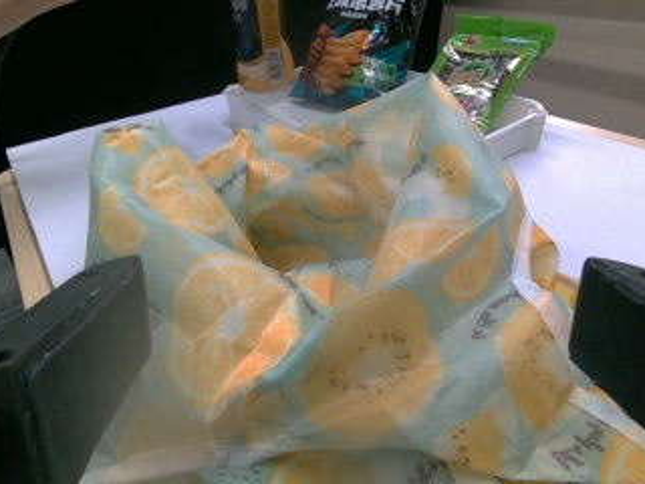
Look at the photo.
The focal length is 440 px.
camera distance: the spot at column 557, row 101 less than the spot at column 182, row 107? (Y/N)

N

camera distance: the spot at column 242, row 107 less than the spot at column 506, row 271? (Y/N)

N

camera distance: the spot at column 549, row 77 less than the spot at column 45, row 182? (Y/N)

N

If I'm looking through this camera, how far away is the spot at column 1, row 289? Answer in inches.

52.8

Tell me how far it is between the spot at column 549, row 77 and the spot at column 182, row 107. Answer in inches.

51.6

Quick check: how far is the spot at column 45, row 182 from the spot at column 557, row 101? Answer in inches.

59.9

How far are the spot at column 242, row 107 and the spot at column 1, row 289 from each other? Answer in inches.

50.3

